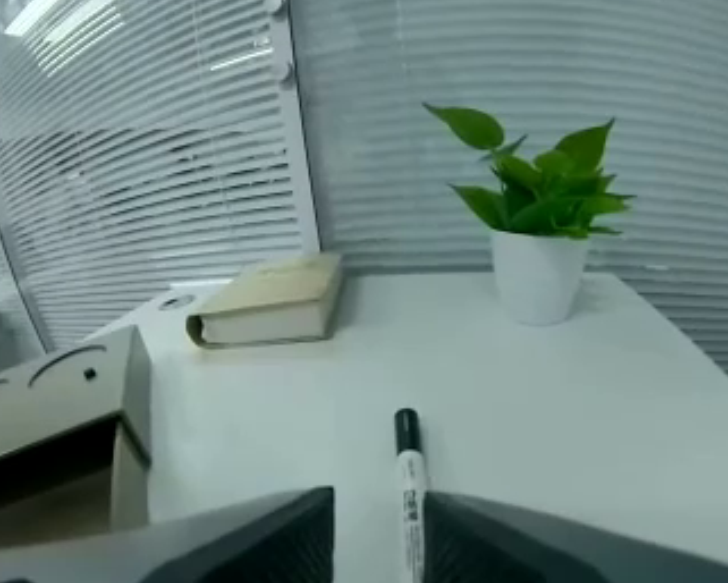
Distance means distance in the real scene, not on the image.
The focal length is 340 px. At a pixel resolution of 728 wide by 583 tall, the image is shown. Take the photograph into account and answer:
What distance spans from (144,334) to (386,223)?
0.400 metres

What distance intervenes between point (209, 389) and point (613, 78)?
63.9 cm

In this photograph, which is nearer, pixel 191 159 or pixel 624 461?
pixel 624 461

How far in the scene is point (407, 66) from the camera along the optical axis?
1.482ft

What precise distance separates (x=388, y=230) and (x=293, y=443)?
0.392m

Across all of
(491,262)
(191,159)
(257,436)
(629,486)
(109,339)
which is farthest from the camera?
(191,159)

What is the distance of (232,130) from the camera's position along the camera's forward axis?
21.43 inches

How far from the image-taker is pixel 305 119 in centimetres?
51.4

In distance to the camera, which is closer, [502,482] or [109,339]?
[502,482]

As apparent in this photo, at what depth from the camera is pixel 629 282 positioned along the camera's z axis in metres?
0.468

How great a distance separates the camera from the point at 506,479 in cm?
16.6

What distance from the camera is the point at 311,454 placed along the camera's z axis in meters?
0.208

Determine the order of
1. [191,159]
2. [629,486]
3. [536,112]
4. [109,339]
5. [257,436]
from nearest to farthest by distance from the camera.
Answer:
1. [629,486]
2. [257,436]
3. [109,339]
4. [536,112]
5. [191,159]

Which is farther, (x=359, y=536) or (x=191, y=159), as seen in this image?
(x=191, y=159)

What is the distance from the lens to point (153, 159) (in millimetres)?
597

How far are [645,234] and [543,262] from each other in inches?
12.06

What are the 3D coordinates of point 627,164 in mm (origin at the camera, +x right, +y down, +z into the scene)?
(383, -198, 414)

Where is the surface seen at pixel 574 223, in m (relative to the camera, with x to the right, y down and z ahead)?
(0.202, -0.070, 0.295)

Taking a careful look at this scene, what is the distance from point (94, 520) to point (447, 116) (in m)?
0.418

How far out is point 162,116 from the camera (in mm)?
563

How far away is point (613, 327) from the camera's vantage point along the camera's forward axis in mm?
301

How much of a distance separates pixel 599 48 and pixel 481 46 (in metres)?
0.170

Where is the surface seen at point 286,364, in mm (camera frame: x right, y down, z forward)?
(-76, 70, 324)
